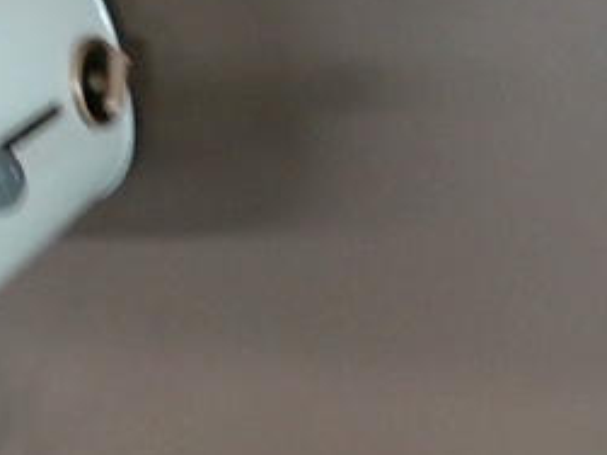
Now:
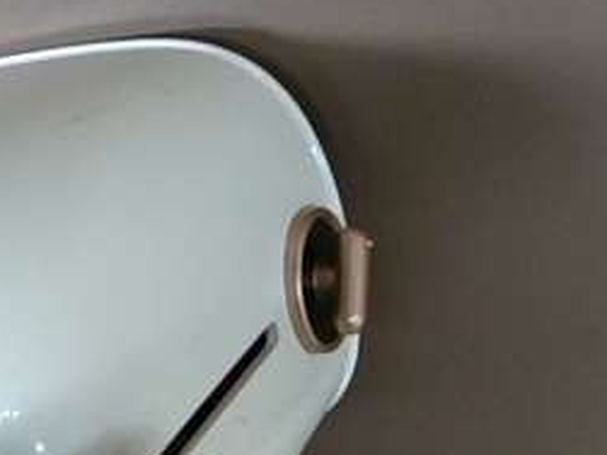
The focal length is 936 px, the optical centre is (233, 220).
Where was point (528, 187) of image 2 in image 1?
[237, 29]
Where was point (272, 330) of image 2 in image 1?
[60, 107]
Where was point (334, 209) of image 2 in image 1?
[109, 38]
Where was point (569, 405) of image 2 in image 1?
[271, 177]
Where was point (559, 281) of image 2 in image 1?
[259, 92]
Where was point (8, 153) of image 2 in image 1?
out of view
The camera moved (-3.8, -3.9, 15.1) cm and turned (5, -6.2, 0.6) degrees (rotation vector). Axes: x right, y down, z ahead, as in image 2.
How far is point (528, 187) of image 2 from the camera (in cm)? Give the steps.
In image 1: (237, 29)
Lens distortion: small
Without the rotation = (237, 29) rotated by (-5, 6.2, -0.6) degrees = (336, 111)
Parallax in x = 336 - 528 = -192 px
Pixels from centre = 336 - 233 = 103 px
Depth = (focal length * move right - pixels from centre * move ahead) / parallax = (936 * (-3.8) - 103 * 15.1) / (-192) = (-3556.8 - 1555.3) / (-192) = -5112.1 / (-192) = 26.6 cm
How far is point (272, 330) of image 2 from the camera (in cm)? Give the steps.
In image 1: (60, 107)
Lens distortion: small
Without the rotation = (60, 107) rotated by (-5, 6.2, -0.6) degrees = (163, 192)
Parallax in y = 192 - 330 = -138 px
Pixels from centre = 192 - 220 = -28 px
Depth = (focal length * move down - pixels from centre * move ahead) / parallax = (936 * (-3.9) - (-28) * 15.1) / (-138) = (-3650.4 - (-422.8)) / (-138) = -3227.6 / (-138) = 23.4 cm
